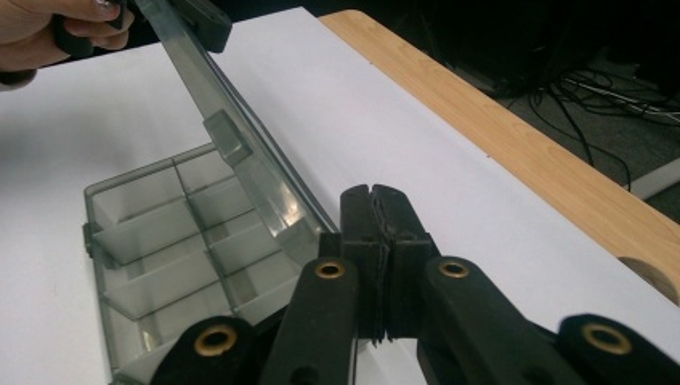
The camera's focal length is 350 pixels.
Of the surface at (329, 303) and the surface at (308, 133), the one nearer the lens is the surface at (329, 303).
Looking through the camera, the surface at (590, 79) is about 154.9 cm away.
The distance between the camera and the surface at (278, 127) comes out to 36.5 cm.
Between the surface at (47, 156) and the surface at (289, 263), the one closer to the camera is the surface at (289, 263).
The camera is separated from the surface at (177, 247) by 26.9 cm.
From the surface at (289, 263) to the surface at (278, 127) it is 16.3 cm.
